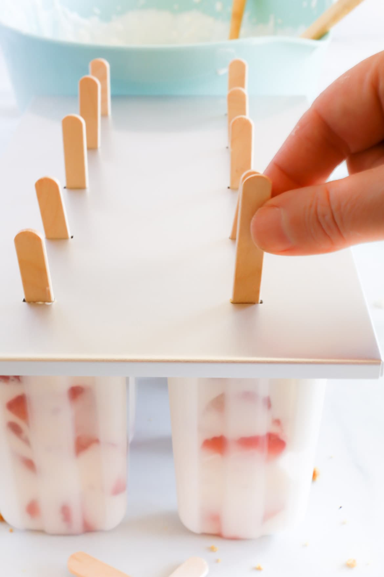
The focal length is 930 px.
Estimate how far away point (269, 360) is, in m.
0.309
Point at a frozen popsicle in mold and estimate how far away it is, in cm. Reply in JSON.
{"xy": [243, 452], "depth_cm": 35.5}
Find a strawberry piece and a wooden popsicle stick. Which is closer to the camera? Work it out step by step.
Strawberry piece: pixel (263, 444), depth ≈ 35.3 cm
Wooden popsicle stick: pixel (245, 243), depth ≈ 32.1 cm
Compare the depths: 32.1 < 35.3
Closer to the camera: wooden popsicle stick
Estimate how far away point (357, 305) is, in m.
0.334
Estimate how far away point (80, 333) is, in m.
0.320
